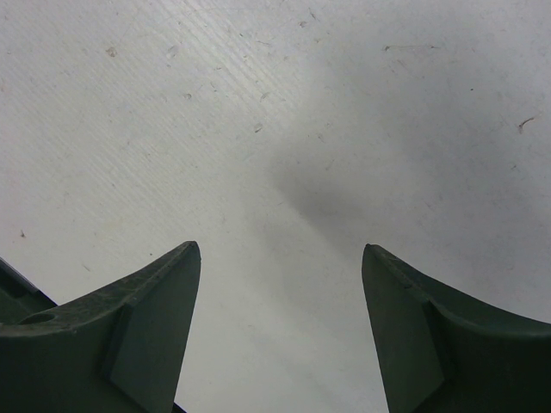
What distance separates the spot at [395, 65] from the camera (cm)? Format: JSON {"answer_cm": 15.5}
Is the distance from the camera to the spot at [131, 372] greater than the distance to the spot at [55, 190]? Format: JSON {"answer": false}
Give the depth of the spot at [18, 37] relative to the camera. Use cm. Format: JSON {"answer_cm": 19.5}
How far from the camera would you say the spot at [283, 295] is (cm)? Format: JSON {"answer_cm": 22.7}
